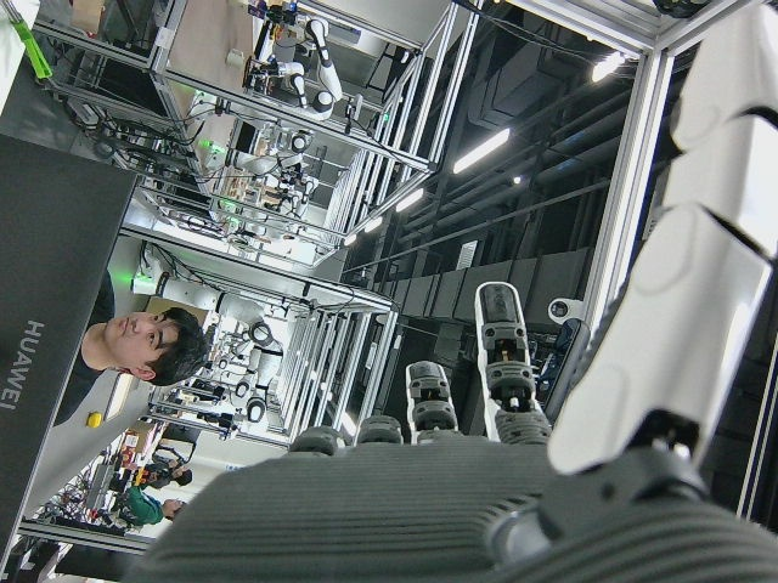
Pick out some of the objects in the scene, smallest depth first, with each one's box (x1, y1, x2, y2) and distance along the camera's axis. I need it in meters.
- black Huawei monitor: [0, 136, 134, 568]; 0.698 m
- green plastic tool: [0, 0, 52, 79]; 1.122 m

